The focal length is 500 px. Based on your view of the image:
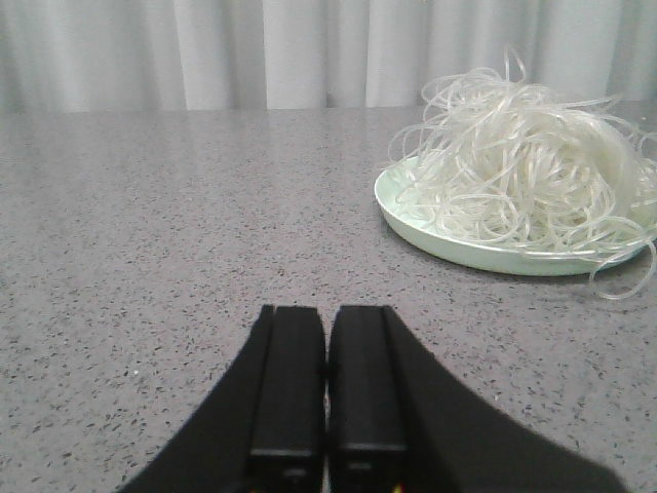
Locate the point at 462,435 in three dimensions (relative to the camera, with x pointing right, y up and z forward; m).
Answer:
(0.018, -0.028, 0.068)

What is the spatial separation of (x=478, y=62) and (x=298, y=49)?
242mm

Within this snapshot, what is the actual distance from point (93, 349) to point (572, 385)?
8.41 inches

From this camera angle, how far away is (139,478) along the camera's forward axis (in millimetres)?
62

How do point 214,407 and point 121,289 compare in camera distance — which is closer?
point 214,407

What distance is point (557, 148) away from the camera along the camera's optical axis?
0.278 meters

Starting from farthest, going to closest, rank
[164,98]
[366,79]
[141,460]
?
[164,98] → [366,79] → [141,460]

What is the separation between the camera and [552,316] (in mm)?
253

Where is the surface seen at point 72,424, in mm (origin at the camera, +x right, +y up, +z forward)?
(-100, -78, 198)

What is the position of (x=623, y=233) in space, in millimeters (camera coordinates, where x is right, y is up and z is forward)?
(164, -6, 283)

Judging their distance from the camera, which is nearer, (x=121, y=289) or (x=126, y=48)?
(x=121, y=289)

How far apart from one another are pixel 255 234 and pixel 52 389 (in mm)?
159

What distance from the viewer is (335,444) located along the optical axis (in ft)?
0.259

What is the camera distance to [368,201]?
393 millimetres

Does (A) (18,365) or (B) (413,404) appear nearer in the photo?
(B) (413,404)

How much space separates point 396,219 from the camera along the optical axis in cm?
31.9

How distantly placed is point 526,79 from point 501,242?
0.520 meters

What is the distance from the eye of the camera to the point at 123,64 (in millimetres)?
712

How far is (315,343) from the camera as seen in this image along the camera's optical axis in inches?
3.93

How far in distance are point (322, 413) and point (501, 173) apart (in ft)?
0.758

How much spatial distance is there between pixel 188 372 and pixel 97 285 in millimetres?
104

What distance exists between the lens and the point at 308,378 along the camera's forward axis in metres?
0.088

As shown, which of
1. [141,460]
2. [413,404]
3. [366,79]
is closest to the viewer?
[413,404]
